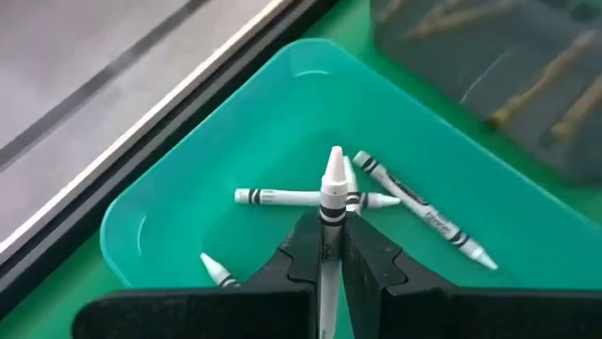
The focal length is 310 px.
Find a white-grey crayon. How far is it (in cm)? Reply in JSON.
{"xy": [419, 206], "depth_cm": 16.6}
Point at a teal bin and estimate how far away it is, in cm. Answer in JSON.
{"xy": [316, 103], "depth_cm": 17.1}
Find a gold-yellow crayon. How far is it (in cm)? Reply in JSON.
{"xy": [555, 69], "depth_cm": 19.0}
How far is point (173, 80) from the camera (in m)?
1.272
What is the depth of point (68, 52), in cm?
138.2
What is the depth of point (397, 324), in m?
0.053
